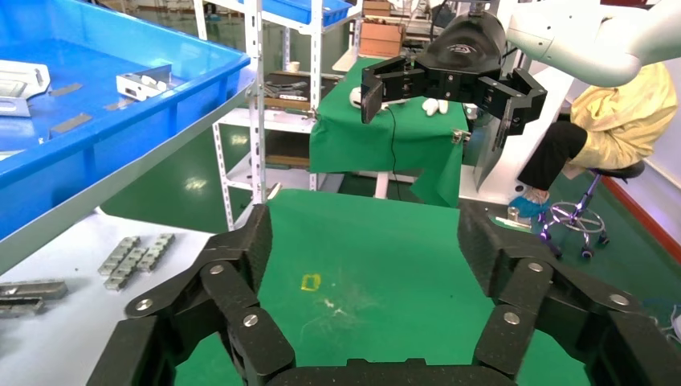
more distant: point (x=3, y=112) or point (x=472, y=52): point (x=3, y=112)
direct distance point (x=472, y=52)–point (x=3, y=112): 50.6 centimetres
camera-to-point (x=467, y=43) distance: 33.0 centimetres
